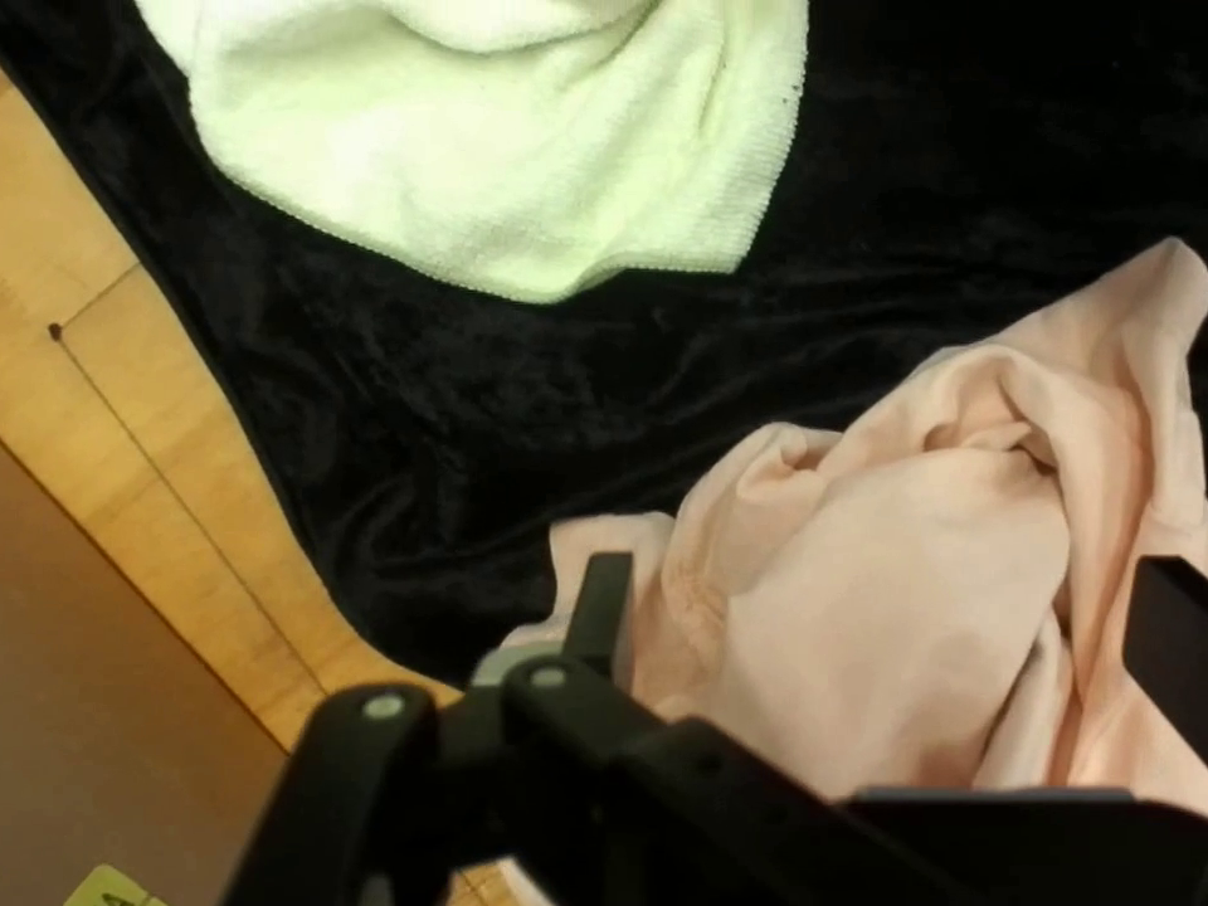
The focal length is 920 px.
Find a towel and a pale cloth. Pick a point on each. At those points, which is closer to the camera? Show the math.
Towel: at (536, 142), depth ≈ 28.8 cm
Pale cloth: at (883, 576), depth ≈ 22.7 cm
Depths: 22.7 < 28.8
Closer: pale cloth
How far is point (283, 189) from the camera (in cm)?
29.7
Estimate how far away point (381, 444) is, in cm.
30.5
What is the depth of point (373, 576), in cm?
30.3
